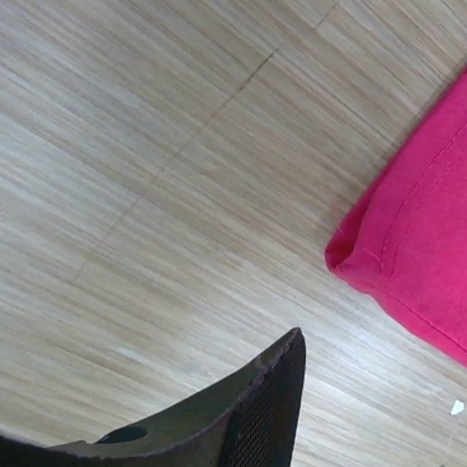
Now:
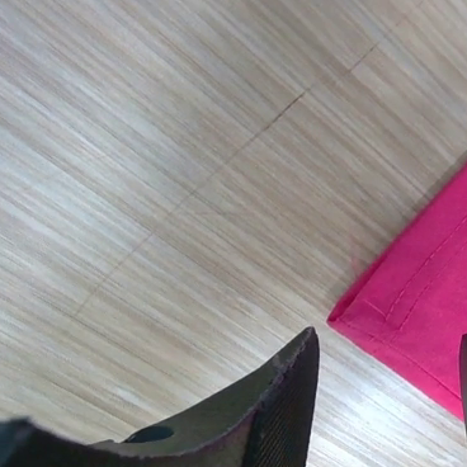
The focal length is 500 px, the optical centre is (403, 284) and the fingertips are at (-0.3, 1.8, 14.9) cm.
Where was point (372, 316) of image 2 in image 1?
[370, 265]
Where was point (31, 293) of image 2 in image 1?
[28, 263]
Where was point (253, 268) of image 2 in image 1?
[238, 223]
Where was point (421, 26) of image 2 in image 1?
out of view
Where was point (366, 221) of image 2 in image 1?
[340, 172]
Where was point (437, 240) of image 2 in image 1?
[408, 186]
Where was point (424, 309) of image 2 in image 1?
[405, 252]
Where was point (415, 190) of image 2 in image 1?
[383, 140]
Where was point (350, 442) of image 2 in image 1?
[342, 380]
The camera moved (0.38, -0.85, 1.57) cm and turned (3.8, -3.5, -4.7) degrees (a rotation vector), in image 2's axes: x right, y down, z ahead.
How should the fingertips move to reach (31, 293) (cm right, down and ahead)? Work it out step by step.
Same point in image 1: (28, 263)
Lens distortion: small
With the camera's turn undone = (28, 263) rotated by (-3.8, 3.5, 4.7) degrees = (76, 268)
Parallax in x = 76 − 31 = 45 px
Pixels from centre = 76 − 403 = -327 px
Depth = (focal length × move right − pixels from centre × move ahead) ÷ parallax = (500 × 0.38 − (-327) × 1.57) ÷ 45 = (190 − (-513.39)) ÷ 45 = 703.39 ÷ 45 = 15.6 cm
Right of the camera ≈ -11.8 cm
Down from the camera ≈ 0.3 cm
Offset = (right, down, depth) − fingertips = (-11.8, 0.3, 15.6) − (-0.3, 1.8, 14.9) = (-11.5, -1.5, 0.7) cm
Is that point where the fingertips would close? no
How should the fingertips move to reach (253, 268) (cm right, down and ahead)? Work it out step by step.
Same point in image 1: (238, 223)
Lens distortion: small
With the camera's turn undone = (238, 223) rotated by (-3.8, 3.5, 4.7) degrees = (276, 245)
Parallax in x = 276 − 253 = 23 px
Pixels from centre = 276 − 403 = -127 px
Depth = (focal length × move right − pixels from centre × move ahead) ÷ parallax = (500 × 0.38 − (-127) × 1.57) ÷ 23 = (190 − (-199.39)) ÷ 23 = 389.39 ÷ 23 = 16.9 cm
Right of the camera = (x − centre x) × depth ÷ focal length = (253 − 403) × 16.9 ÷ 500 = -5.1 cm
Down from the camera = (y − centre y) × depth ÷ focal length = (268 − 284) × 16.9 ÷ 500 = -0.5 cm
Offset = (right, down, depth) − fingertips = (-5.1, -0.5, 16.9) − (-0.3, 1.8, 14.9) = (-4.8, -2.3, 2.0) cm
Is that point where the fingertips would close? no
